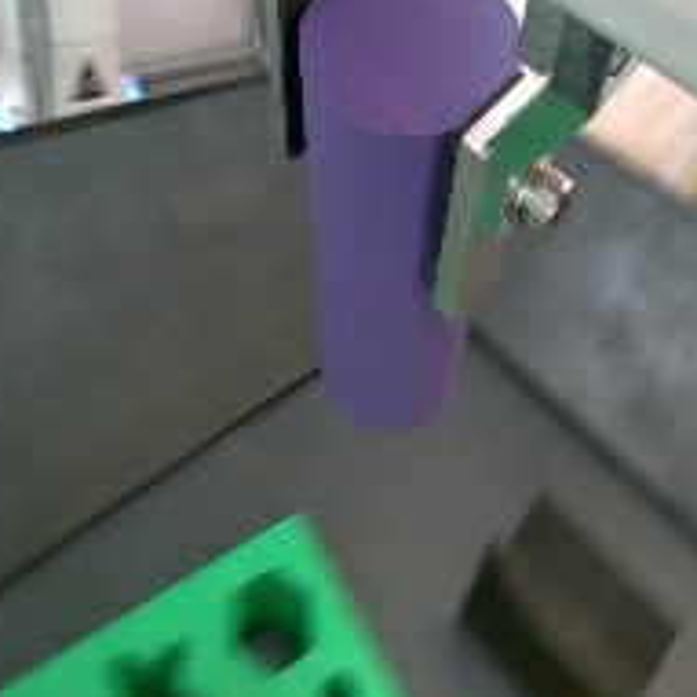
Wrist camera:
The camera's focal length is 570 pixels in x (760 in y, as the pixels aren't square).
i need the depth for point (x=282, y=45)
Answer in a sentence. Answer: The range from the camera to point (x=282, y=45) is 131 millimetres.
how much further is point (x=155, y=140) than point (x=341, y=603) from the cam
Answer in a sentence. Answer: The camera's distance to point (x=155, y=140) is greater than its distance to point (x=341, y=603) by 89 millimetres.
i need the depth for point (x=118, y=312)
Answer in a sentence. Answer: Relative to the camera, point (x=118, y=312) sits at a depth of 430 millimetres.
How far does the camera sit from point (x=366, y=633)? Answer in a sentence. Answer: Point (x=366, y=633) has a depth from the camera of 411 millimetres.
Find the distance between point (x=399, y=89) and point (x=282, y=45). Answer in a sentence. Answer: Between point (x=399, y=89) and point (x=282, y=45), the distance is 32 millimetres.
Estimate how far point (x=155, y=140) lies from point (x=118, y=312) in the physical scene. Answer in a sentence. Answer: The distance from point (x=118, y=312) to point (x=155, y=140) is 109 millimetres.
